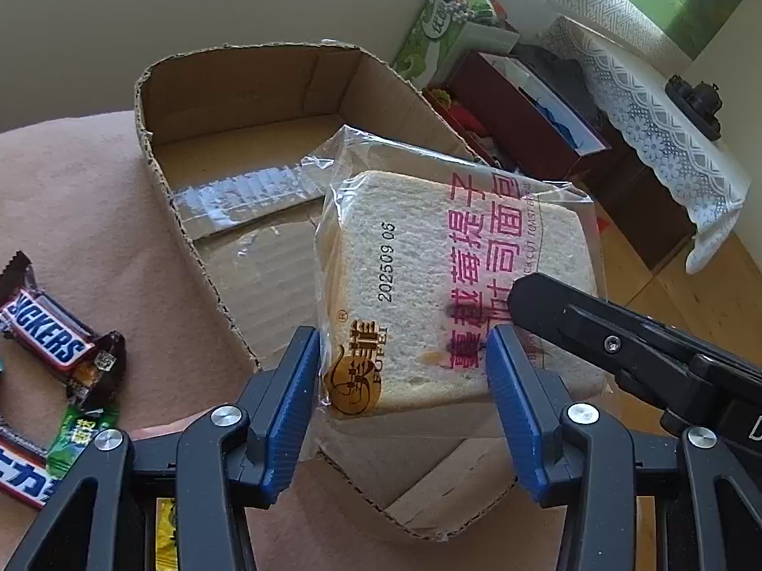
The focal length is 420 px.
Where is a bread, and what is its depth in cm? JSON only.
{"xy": [421, 265], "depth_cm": 11.5}
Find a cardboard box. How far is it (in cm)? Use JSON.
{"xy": [230, 122], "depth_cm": 25.5}
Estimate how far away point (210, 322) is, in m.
0.182
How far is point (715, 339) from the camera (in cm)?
93.8
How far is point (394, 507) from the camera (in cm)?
15.6
